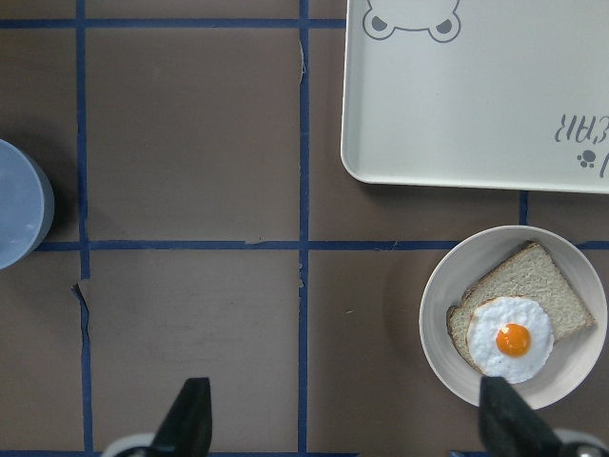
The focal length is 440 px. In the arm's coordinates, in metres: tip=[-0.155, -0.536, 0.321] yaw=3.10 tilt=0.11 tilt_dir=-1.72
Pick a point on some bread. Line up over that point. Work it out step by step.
Bread: pixel (529, 275)
Where the gripper would land: (317, 281)
Error right in the image: about 0.222 m
Error up in the image: about 0.004 m
Image right, in the arm's axes = (cos(yaw), sin(yaw)) = (cos(3.10), sin(3.10)) = (-0.999, 0.042)
Image up, in the arm's axes = (-sin(yaw), cos(yaw)) = (-0.042, -0.999)
Move = error right * image right + error up * image up = 0.222 * (-0.999, 0.042) + 0.004 * (-0.042, -0.999) = (-0.222, 0.005) m
Goal = tip + move = (-0.155, -0.536) + (-0.222, 0.005) = (-0.377, -0.531) m
Length of the move = sqrt((-0.222)^2 + 0.005^2) = 0.222 m
Lined up already (within 0.02 m)? 0.222 >= 0.02, so no
